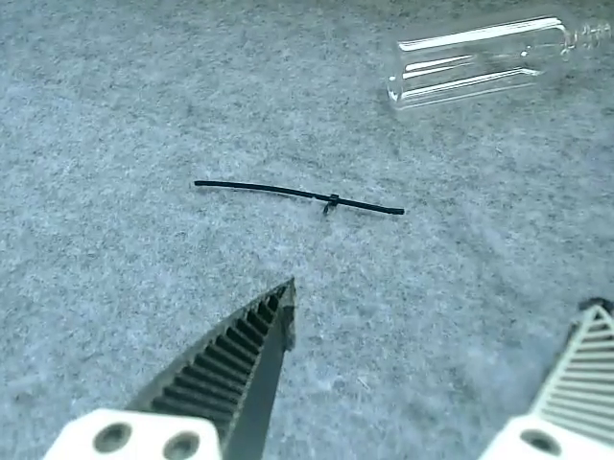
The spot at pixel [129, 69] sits 29 centimetres from the camera.
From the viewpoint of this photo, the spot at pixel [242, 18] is 31 centimetres away.
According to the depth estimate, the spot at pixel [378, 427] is 16 centimetres from the camera.
